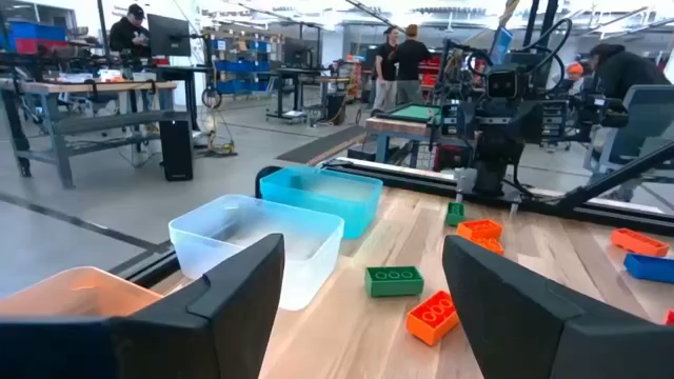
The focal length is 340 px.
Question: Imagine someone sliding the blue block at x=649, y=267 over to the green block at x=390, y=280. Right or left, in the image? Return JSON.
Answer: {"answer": "left"}

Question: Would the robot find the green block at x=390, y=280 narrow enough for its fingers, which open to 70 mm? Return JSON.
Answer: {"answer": true}

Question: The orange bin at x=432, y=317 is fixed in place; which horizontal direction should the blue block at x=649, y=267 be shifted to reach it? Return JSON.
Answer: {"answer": "left"}

